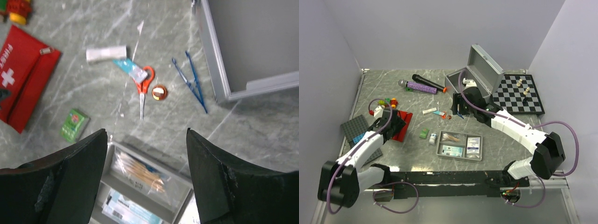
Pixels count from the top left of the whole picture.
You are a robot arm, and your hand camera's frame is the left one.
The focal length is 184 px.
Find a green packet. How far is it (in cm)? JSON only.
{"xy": [73, 124], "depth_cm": 34.1}
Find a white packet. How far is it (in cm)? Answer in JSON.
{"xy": [106, 53], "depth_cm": 33.4}
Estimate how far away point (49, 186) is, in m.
0.067
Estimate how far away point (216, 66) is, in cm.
19.3
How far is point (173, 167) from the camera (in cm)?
30.9
